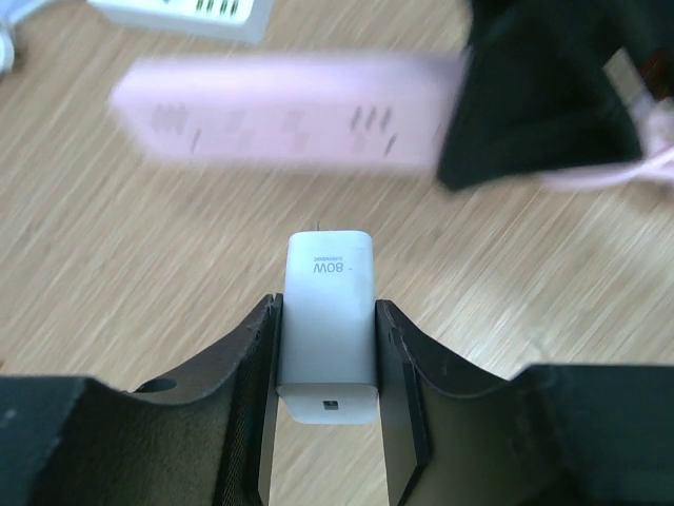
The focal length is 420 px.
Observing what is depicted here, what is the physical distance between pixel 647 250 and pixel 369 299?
9.97 inches

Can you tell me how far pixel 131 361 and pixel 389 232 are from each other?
240 mm

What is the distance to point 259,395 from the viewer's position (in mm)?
94

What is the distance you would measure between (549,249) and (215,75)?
247 mm

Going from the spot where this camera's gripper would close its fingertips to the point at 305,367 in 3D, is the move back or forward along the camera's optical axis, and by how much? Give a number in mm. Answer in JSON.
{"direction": "back", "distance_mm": 27}

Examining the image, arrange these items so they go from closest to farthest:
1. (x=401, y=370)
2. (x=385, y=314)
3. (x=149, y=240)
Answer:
(x=401, y=370) < (x=385, y=314) < (x=149, y=240)

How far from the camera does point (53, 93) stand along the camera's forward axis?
38.7 centimetres

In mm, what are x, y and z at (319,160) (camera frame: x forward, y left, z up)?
(186, 8, 42)

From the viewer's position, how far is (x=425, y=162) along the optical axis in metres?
0.17

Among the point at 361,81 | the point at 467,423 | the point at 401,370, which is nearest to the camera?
the point at 467,423

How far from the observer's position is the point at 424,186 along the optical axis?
314 mm

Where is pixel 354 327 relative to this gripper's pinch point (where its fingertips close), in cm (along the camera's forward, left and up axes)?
(-2.2, -0.8, -0.4)

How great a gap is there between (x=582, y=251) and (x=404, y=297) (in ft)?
0.42

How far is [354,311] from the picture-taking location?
0.428 ft

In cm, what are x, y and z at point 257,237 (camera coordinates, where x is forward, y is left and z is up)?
(33.5, 6.5, 1.4)

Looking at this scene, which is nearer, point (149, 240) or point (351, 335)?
point (351, 335)

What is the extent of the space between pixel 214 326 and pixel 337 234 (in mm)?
224

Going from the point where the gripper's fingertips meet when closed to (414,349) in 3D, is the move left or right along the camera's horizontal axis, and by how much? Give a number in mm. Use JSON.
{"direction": "right", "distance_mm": 21}

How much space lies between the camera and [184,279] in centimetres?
34.4

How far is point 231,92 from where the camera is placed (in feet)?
0.55

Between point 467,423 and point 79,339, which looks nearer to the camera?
point 467,423

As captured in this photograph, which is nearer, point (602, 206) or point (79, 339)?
point (602, 206)

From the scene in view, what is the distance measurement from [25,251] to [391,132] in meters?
0.38

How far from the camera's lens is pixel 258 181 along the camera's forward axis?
0.34 meters

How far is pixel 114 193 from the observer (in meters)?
0.36

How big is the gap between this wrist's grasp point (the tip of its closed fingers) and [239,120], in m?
0.09

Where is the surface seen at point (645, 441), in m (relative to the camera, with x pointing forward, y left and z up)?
(0.031, -0.024, -0.014)
